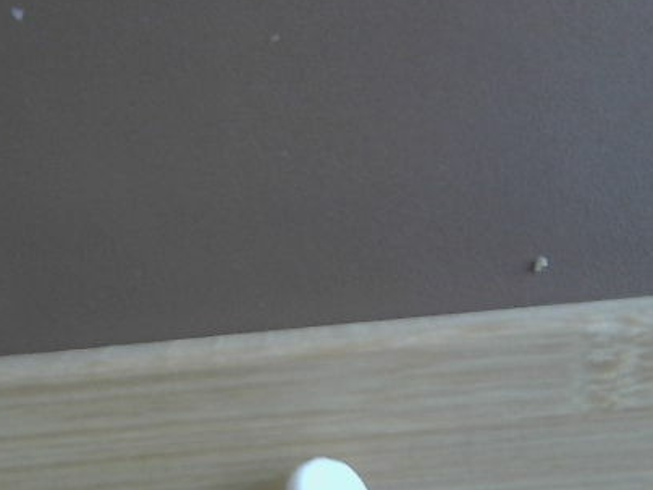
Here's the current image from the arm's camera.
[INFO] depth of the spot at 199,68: 6.4 inches
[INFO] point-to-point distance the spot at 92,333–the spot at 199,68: 2.5 inches
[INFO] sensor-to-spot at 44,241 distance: 6.4 inches
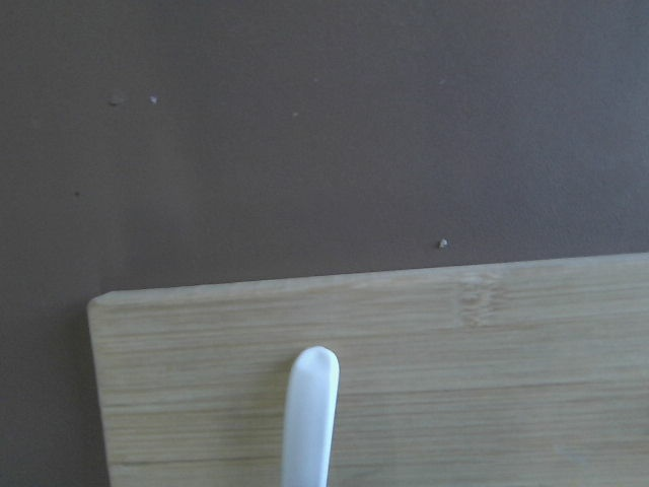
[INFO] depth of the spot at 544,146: 6.9 inches
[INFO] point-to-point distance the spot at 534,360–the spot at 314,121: 4.7 inches
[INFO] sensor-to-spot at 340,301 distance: 6.6 inches
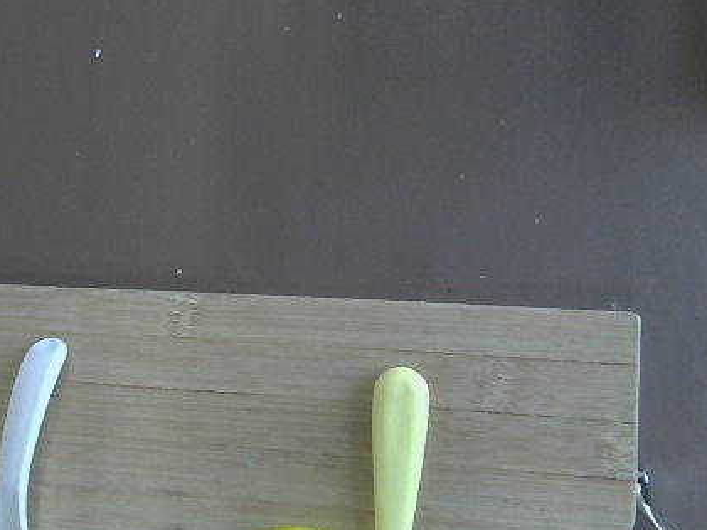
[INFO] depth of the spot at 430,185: 13.3 inches
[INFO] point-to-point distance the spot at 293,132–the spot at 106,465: 6.6 inches
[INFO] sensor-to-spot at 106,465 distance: 13.0 inches
